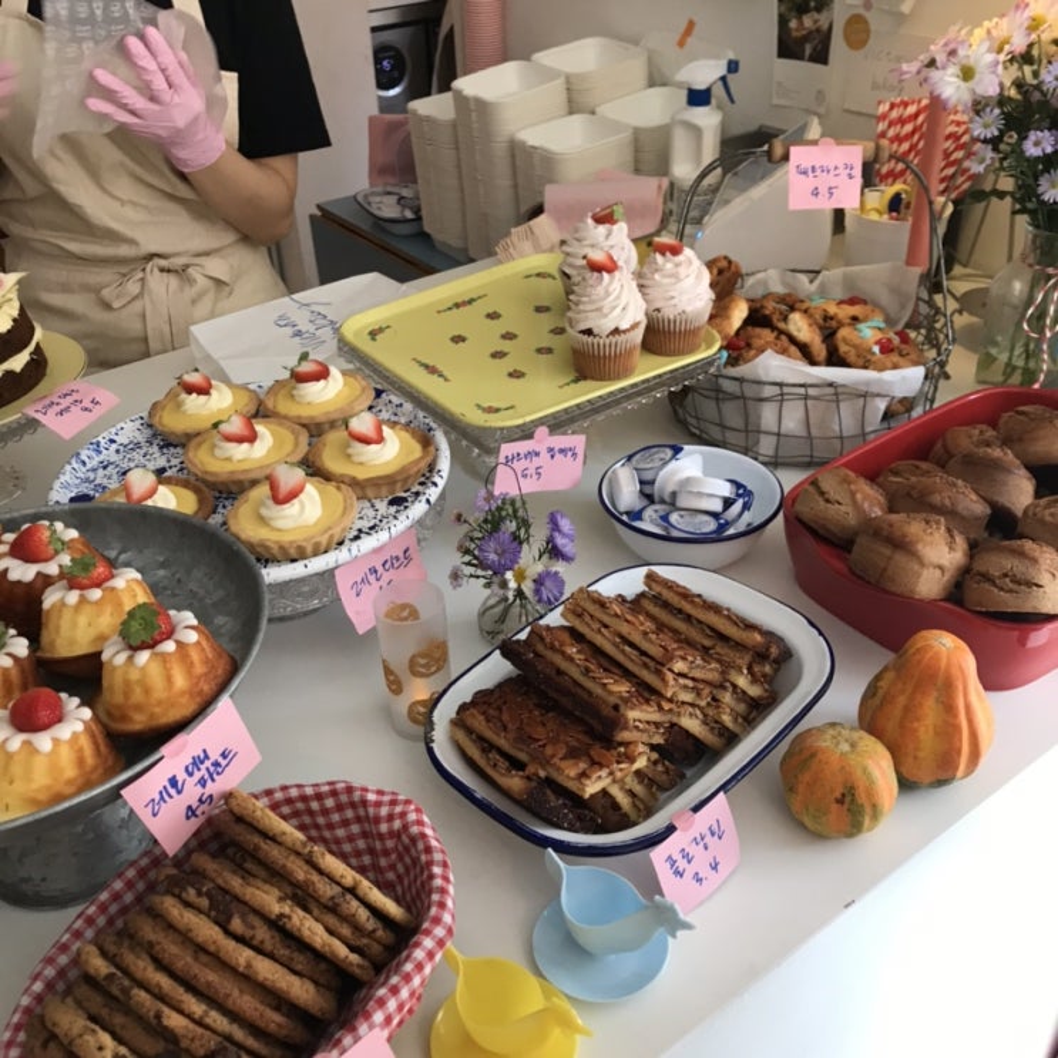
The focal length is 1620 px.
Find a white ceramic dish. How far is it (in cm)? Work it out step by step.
Pixel: (705, 773)
Opposite edges: (457, 791), (830, 651)
Size in pixels = sqrt((830 - 457)**2 + (791 - 651)**2) = 398 px
True size ~ 26.7 cm
Distance = focal length * true size / size in pixels = 1620 * 26.7 / 398 = 108.7 cm
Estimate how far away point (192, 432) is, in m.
1.325
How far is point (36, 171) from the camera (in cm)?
167.1
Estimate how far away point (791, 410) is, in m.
1.340
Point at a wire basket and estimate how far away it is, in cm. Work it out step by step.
Pixel: (823, 400)
Opposite edges: (709, 443), (951, 329)
Size in pixels = sqrt((951 - 709)**2 + (443 - 329)**2) = 268 px
True size ~ 22.5 cm
Distance = focal length * true size / size in pixels = 1620 * 22.5 / 268 = 136.0 cm
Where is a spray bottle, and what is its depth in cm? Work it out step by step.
Pixel: (698, 128)
Opposite edges: (688, 218), (709, 59)
Size in pixels = sqrt((709 - 688)**2 + (218 - 59)**2) = 160 px
True size ~ 18.4 cm
Distance = focal length * true size / size in pixels = 1620 * 18.4 / 160 = 186.3 cm
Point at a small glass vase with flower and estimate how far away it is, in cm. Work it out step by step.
Pixel: (511, 558)
Opposite edges: (503, 464), (517, 630)
Size in pixels = sqrt((517 - 503)**2 + (630 - 464)**2) = 167 px
True size ~ 12.3 cm
Distance = focal length * true size / size in pixels = 1620 * 12.3 / 167 = 119.3 cm
